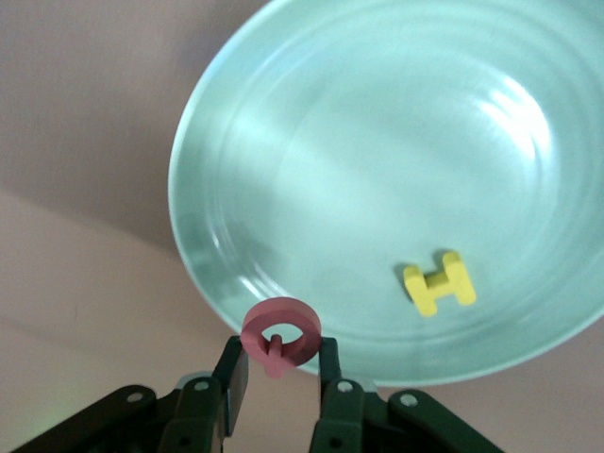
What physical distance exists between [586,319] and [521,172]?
0.251ft

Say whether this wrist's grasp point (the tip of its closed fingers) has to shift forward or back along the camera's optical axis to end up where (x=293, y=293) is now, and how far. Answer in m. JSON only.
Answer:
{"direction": "forward", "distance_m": 0.036}

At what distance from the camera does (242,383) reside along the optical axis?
151 mm

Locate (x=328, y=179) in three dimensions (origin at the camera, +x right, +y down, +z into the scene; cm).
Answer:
(1.1, -2.3, 16.5)

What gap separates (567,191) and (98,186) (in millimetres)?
217

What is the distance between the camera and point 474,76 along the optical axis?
0.14 meters

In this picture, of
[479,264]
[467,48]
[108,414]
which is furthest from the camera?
[479,264]

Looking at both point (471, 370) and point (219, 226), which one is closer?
point (219, 226)

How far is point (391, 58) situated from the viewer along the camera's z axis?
135mm

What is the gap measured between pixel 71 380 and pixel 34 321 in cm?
6.5

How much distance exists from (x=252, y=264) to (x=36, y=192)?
0.374ft

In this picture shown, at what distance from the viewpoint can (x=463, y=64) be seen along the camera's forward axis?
0.444 feet

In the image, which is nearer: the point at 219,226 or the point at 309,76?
the point at 309,76

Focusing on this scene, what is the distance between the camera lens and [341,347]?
0.687 feet

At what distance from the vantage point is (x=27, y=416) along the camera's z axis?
30.7 centimetres

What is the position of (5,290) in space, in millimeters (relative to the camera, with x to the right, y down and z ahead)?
(-184, 37, 223)

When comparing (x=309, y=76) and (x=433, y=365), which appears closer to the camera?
(x=309, y=76)

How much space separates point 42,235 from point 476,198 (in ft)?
0.73

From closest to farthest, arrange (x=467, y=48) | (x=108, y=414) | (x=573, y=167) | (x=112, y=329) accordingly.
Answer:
1. (x=108, y=414)
2. (x=467, y=48)
3. (x=573, y=167)
4. (x=112, y=329)

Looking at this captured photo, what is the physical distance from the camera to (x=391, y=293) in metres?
0.20

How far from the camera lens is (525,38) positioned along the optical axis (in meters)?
0.13

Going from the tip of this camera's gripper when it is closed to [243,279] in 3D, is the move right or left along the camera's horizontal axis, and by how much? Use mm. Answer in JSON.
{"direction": "left", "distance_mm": 22}

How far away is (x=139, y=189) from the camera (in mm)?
177

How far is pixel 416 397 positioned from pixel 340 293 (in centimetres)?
9.4

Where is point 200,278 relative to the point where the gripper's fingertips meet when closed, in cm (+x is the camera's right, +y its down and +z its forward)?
(-3.9, -3.9, 0.9)

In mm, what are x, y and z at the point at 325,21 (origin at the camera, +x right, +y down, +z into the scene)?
(7, -71, 123)

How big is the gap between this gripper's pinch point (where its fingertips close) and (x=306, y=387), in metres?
0.11
